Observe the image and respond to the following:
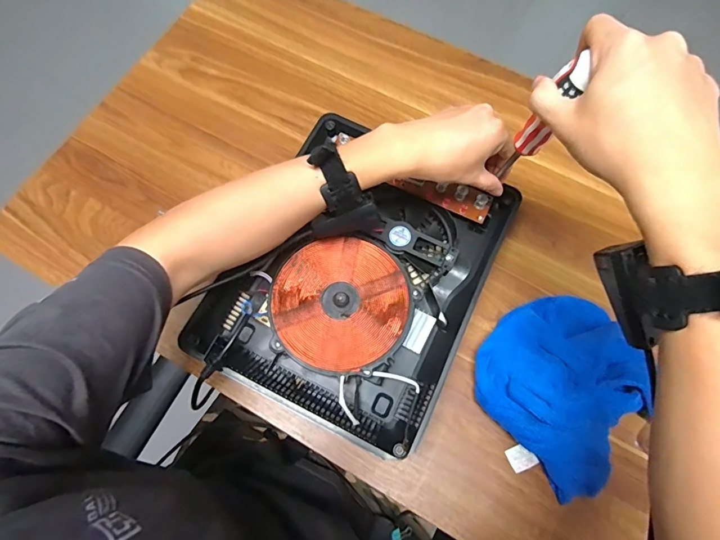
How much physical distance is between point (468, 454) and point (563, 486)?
0.10 metres

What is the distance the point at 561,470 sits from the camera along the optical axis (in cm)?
40.6

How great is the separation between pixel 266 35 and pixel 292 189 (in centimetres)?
42.3

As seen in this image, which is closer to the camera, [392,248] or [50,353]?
[50,353]

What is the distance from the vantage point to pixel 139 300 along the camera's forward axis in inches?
12.45

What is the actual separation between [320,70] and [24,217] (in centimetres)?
46.5

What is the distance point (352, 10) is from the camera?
66.9 centimetres

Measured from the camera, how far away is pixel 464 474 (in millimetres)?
458

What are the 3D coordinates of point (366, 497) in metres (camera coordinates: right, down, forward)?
(0.009, 0.311, 0.571)

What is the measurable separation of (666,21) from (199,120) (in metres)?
2.22

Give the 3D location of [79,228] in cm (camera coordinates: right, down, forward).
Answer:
(-37.3, -5.6, 55.7)

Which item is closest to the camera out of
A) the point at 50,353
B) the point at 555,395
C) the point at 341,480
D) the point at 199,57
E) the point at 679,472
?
the point at 679,472

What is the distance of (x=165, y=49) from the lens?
2.134 feet

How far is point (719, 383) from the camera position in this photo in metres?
0.21

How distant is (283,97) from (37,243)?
1.282ft

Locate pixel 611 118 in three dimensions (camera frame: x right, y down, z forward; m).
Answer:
(0.151, -0.090, 0.250)

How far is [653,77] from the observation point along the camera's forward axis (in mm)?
240

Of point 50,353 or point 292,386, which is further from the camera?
point 292,386

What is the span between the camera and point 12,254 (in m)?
0.55

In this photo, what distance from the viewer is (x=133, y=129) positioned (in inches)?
23.94

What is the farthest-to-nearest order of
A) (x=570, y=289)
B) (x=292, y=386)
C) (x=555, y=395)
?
(x=570, y=289) > (x=292, y=386) > (x=555, y=395)

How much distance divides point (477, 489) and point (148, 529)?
0.33 meters
